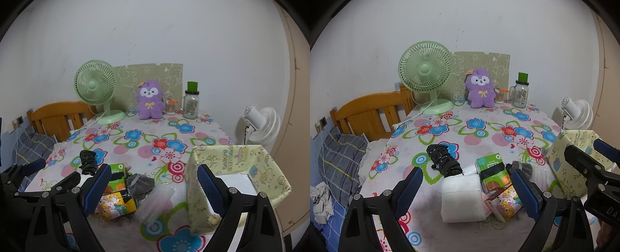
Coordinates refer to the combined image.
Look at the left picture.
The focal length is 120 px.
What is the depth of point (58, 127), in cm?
78.2
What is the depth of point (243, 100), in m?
0.645
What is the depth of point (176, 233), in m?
0.159
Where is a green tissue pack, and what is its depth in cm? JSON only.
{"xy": [116, 177], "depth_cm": 24.9}
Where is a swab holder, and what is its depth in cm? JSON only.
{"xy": [170, 107], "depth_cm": 63.3}
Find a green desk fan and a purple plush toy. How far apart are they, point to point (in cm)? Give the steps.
Green desk fan: pixel (97, 91), depth ≈ 46.3 cm
Purple plush toy: pixel (149, 100), depth ≈ 58.2 cm
Gap across the image ≈ 22.6 cm
Depth gap = 58.2 - 46.3 = 11.9 cm
Straight-line distance = √(gap across the image² + depth gap²) = √(22.6² + 11.9²) = 25.5 cm
